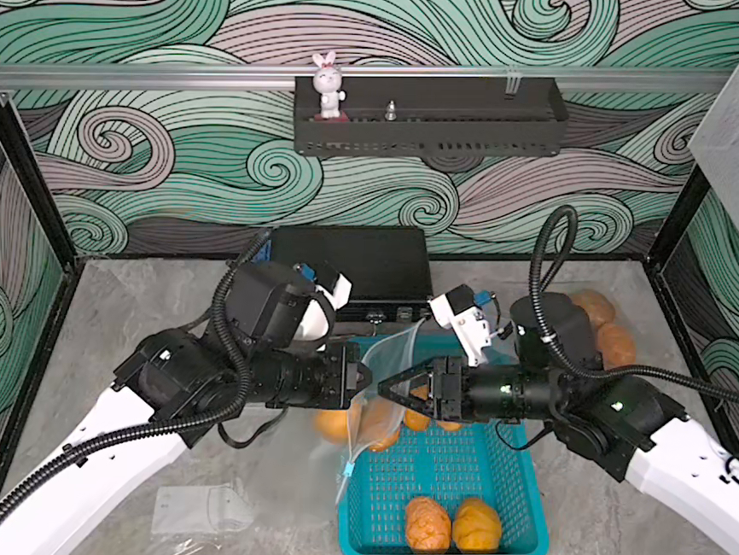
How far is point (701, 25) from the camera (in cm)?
92.7
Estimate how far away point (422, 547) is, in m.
0.82
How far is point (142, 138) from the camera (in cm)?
108.5
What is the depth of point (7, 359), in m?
1.06
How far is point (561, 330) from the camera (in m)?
0.55
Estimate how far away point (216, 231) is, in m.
1.23
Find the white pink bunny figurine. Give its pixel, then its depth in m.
(327, 78), 0.905 m
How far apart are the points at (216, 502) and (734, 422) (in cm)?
86.4
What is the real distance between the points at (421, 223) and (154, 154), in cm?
51.9
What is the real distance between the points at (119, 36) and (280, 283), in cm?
66.1
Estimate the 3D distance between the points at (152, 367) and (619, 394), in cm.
39.7
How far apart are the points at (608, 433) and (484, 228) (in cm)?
75.5
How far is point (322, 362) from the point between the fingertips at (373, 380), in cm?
10.7
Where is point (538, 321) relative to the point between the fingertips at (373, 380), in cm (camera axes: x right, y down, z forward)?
13.7, -6.8, -13.8
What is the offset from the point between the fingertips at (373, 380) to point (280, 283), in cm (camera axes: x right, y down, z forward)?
-8.6, -10.0, -18.3
